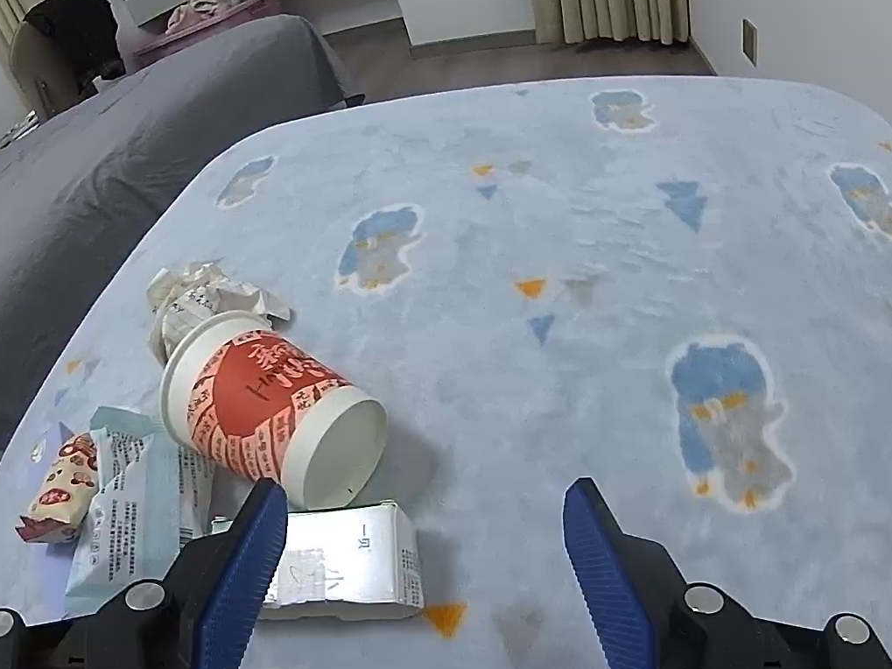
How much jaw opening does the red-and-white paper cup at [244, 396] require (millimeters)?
approx. 56 millimeters
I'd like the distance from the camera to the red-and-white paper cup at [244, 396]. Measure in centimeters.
approx. 20.1 centimeters
